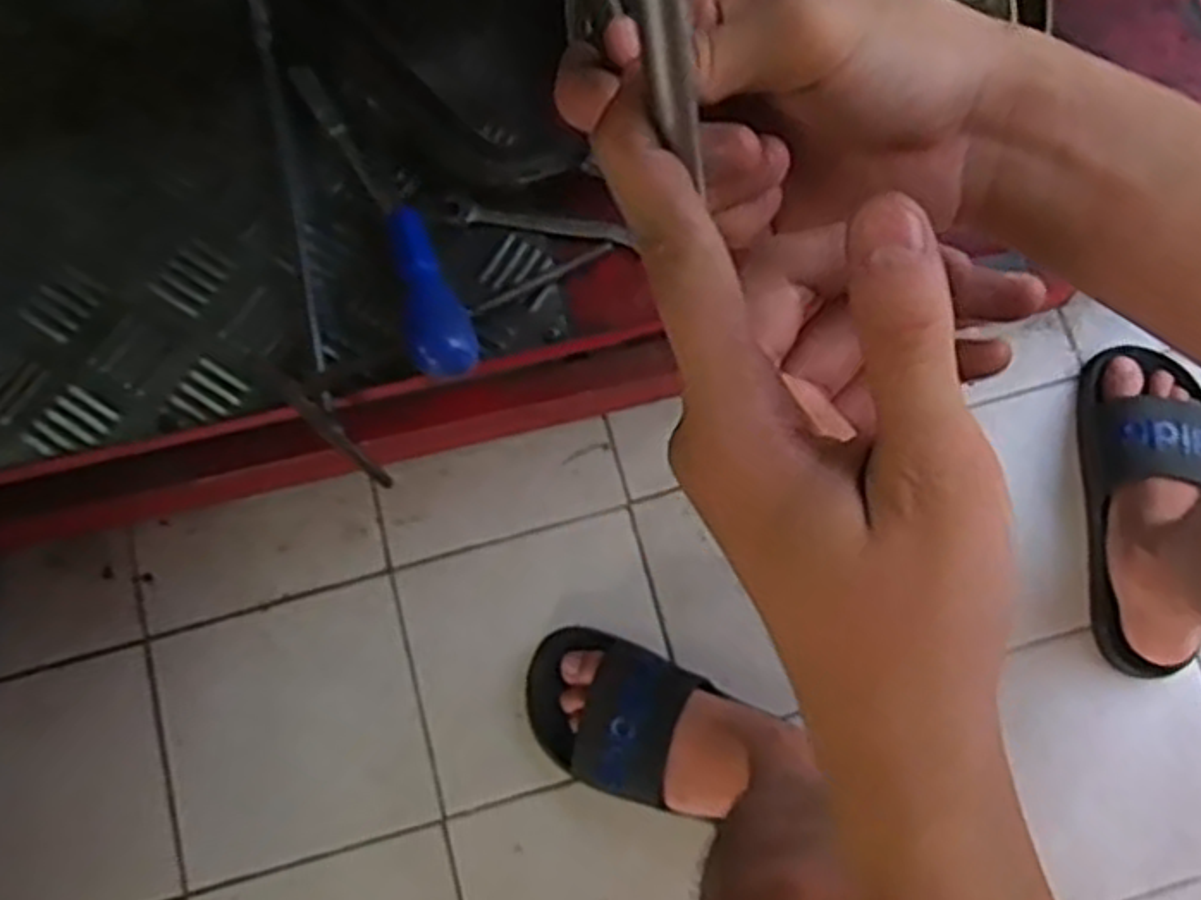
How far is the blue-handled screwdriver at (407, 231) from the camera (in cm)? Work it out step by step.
Edges: (310, 68), (447, 379)
Actual size parallel to the image plane ≈ 17.6 cm
Apparent size = √((447 − 310)² + (379 − 68)²) = 340 px
Focal length ≈ 1050 px
Depth = focal length × actual size / apparent size = 1050 × 17.6 / 340 = 54.4 cm
